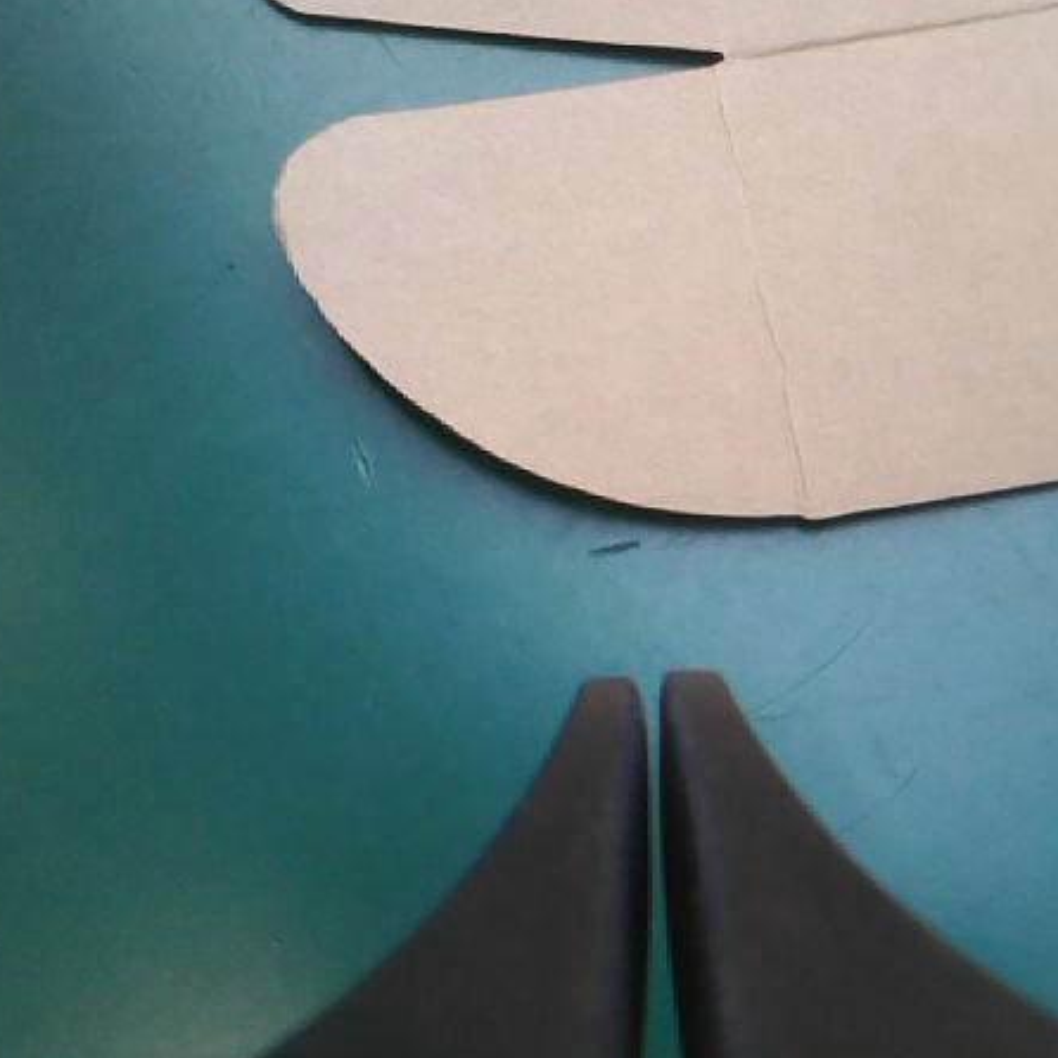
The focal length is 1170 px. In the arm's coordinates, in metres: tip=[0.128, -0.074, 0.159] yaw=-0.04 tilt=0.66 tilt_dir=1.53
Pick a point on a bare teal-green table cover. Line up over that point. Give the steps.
Bare teal-green table cover: pixel (129, 658)
Spot straight below the gripper: (651, 785)
Offset right in the picture ≈ -0.096 m
Offset up in the picture ≈ 0.026 m
Picture right, in the arm's axes = (cos(yaw), sin(yaw)) = (cos(-0.04), sin(-0.04)) = (0.999, -0.040)
Picture up, in the arm's axes = (-sin(yaw), cos(yaw)) = (0.040, 0.999)
Move = offset right · picture right + offset up · picture up = -0.096 · (0.999, -0.040) + 0.026 · (0.040, 0.999) = (-0.095, 0.030) m
Goal = tip + move = (0.128, -0.074) + (-0.095, 0.030) = (0.033, -0.044) m
Length of the move = √((-0.095)² + 0.030²) = 0.100 m
Lined up to begin with (within 0.02 m)? 0.100 ≥ 0.02, so no
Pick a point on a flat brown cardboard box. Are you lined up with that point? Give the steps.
Flat brown cardboard box: pixel (1028, 228)
Spot straight below the gripper: (651, 785)
Offset right in the picture ≈ 0.078 m
Offset up in the picture ≈ 0.105 m
Picture right, in the arm's axes = (cos(yaw), sin(yaw)) = (cos(-0.04), sin(-0.04)) = (0.999, -0.040)
Picture up, in the arm's axes = (-sin(yaw), cos(yaw)) = (0.040, 0.999)
Move = offset right · picture right + offset up · picture up = 0.078 · (0.999, -0.040) + 0.105 · (0.040, 0.999) = (0.082, 0.102) m
Goal = tip + move = (0.128, -0.074) + (0.082, 0.102) = (0.210, 0.028) m
Length of the move = √(0.082² + 0.102²) = 0.131 m
Lined up (within 0.02 m)? 0.131 ≥ 0.02, so no
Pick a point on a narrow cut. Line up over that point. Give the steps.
Narrow cut: pixel (525, 65)
Spot straight below the gripper: (651, 785)
Offset right in the picture ≈ -0.023 m
Offset up in the picture ≈ 0.149 m
Picture right, in the arm's axes = (cos(yaw), sin(yaw)) = (cos(-0.04), sin(-0.04)) = (0.999, -0.040)
Picture up, in the arm's axes = (-sin(yaw), cos(yaw)) = (0.040, 0.999)
Move = offset right · picture right + offset up · picture up = -0.023 · (0.999, -0.040) + 0.149 · (0.040, 0.999) = (-0.017, 0.150) m
Goal = tip + move = (0.128, -0.074) + (-0.017, 0.150) = (0.111, 0.076) m
Length of the move = √((-0.017)² + 0.150²) = 0.151 m
Lined up to begin with (within 0.02 m)? 0.151 ≥ 0.02, so no
